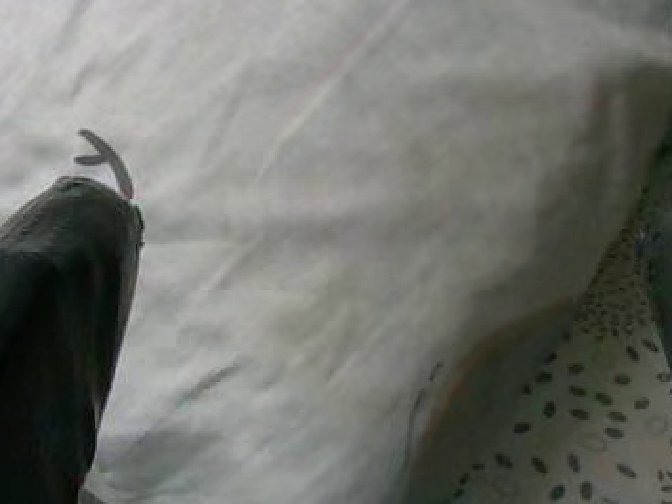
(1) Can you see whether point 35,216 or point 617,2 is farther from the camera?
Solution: point 617,2
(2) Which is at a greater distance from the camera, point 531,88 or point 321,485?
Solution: point 531,88
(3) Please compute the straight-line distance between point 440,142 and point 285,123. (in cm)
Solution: 5.8 centimeters
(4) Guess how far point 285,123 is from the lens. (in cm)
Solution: 28.2 centimeters
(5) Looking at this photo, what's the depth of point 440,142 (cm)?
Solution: 29.0 centimeters
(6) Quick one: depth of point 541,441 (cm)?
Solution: 40.1 centimeters
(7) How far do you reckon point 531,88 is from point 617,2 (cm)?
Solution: 6.5 centimeters
